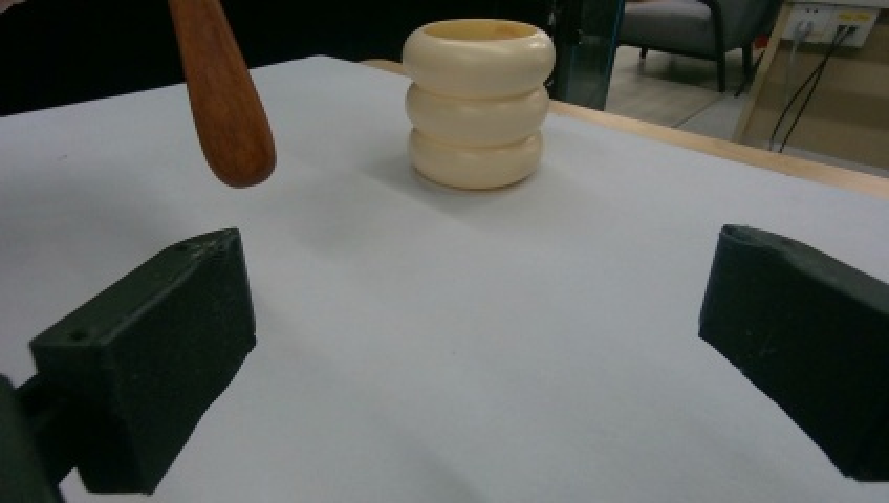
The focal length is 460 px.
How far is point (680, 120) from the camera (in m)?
2.545
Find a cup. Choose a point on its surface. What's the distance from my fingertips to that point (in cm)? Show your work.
Where the fingertips would meet: pixel (479, 277), depth ≈ 11.2 cm
Cup: pixel (476, 61), depth ≈ 27.3 cm
Ahead = object depth - fingertip depth = 27.3 - 11.2 = 16.1 cm
Right of the fingertips ≈ 1.1 cm
Down from the fingertips ≈ -12.0 cm
Straight-line distance = sqrt(ahead^2 + right^2 + down^2) = sqrt(16.1^2 + 1.1^2 + (-12.0)^2) = 20.1 cm
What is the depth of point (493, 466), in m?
0.161
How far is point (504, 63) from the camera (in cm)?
27.6
